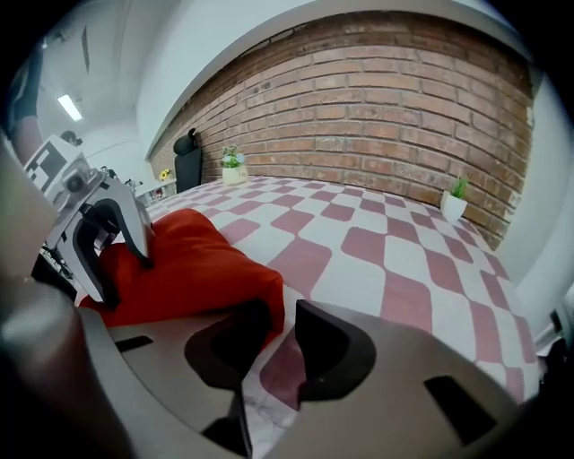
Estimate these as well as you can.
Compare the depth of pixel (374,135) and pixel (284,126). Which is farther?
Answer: Pixel (284,126).
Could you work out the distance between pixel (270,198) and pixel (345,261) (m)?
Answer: ~0.283 m.
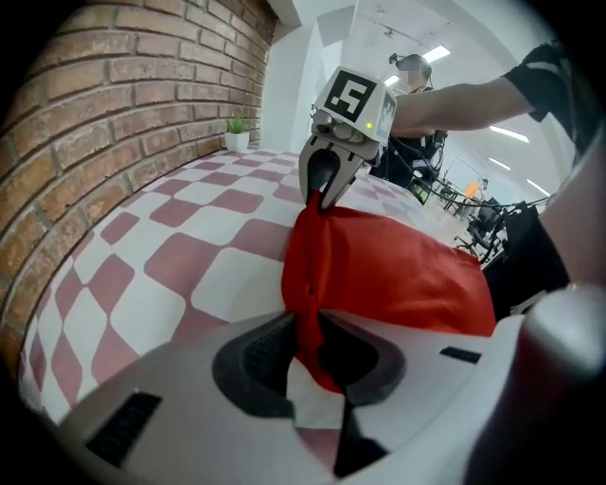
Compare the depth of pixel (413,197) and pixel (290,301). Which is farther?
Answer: Pixel (413,197).
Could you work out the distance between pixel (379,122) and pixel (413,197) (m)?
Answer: ~0.534 m.
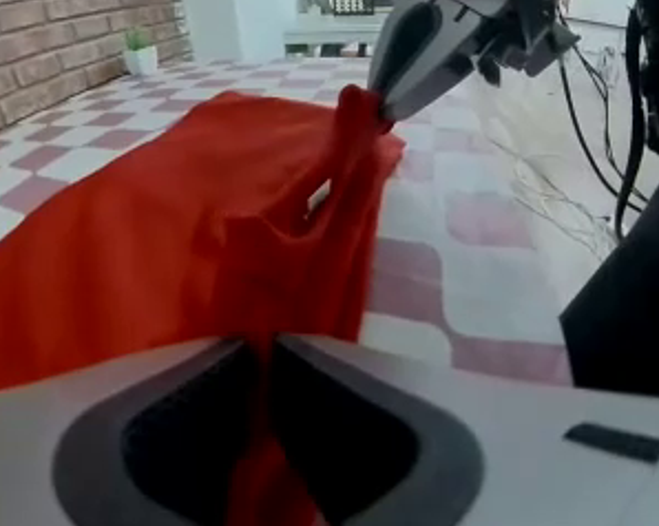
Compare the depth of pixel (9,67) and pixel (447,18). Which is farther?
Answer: Pixel (9,67).
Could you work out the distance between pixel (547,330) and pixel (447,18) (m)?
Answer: ~0.205 m.
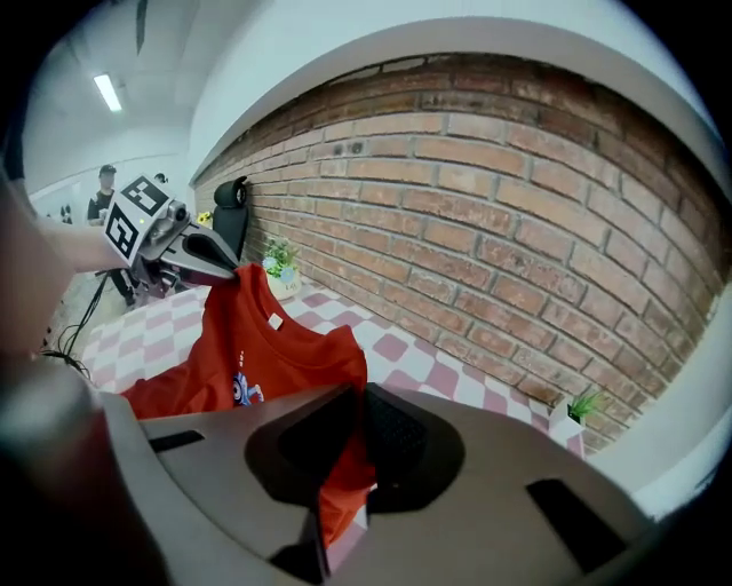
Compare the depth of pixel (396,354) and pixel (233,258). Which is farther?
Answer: Pixel (396,354).
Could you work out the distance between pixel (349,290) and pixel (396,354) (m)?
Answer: ~0.255 m.
